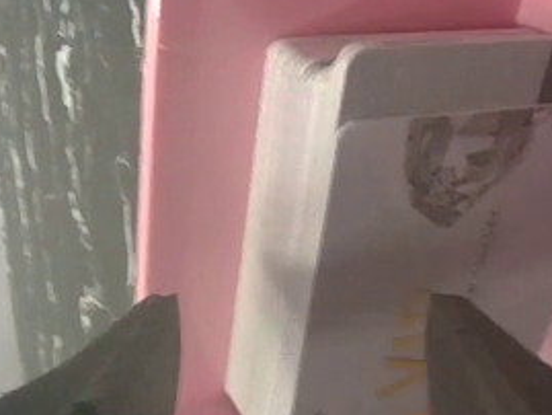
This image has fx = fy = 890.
whether the spot at (76, 393) is farther from the viewer than the spot at (200, 307)
=> no
whether the spot at (499, 303) is farther from the viewer than the spot at (101, 44)
=> no
whether the spot at (401, 58) is farther from the viewer than the spot at (282, 366)
=> no
How far off is the spot at (220, 391) from whoever took this picture? No need to be exact. Use a full sentence.
=> The spot at (220, 391) appears at a camera distance of 7 inches.
